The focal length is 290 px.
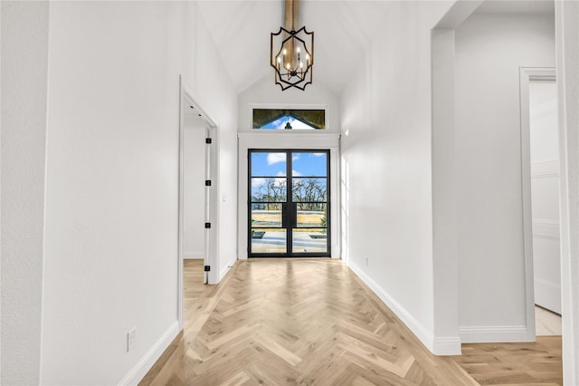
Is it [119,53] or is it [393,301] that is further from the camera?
[393,301]

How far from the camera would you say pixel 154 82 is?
2.03 m

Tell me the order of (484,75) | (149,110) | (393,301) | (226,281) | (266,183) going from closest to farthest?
1. (149,110)
2. (484,75)
3. (393,301)
4. (226,281)
5. (266,183)

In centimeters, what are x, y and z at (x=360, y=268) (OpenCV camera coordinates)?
(105, 112, 429)

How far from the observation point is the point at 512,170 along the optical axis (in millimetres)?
2357

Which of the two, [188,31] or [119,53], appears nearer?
[119,53]

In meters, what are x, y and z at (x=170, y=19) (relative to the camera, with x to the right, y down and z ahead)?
(-0.94, -1.37, 2.30)

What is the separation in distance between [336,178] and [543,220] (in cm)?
323

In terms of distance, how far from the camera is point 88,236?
1.35m

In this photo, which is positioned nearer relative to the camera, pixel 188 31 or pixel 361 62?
pixel 188 31

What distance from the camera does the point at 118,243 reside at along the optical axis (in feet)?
5.23

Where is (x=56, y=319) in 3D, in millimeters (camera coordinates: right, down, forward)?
(-928, 503, 1157)

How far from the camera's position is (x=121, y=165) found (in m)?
1.62

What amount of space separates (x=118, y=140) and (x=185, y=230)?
4.54 meters

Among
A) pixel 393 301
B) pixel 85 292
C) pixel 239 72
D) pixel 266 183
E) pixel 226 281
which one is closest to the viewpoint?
pixel 85 292

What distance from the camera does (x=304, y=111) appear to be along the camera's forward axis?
5867mm

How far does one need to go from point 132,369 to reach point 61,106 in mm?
1498

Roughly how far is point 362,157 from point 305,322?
2.50 metres

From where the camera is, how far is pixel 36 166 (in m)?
0.84

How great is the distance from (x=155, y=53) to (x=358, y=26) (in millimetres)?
2737

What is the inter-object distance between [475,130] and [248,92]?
14.1 ft

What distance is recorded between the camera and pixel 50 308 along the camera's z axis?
1.12 meters

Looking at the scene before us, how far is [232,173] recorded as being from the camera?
5.23 m
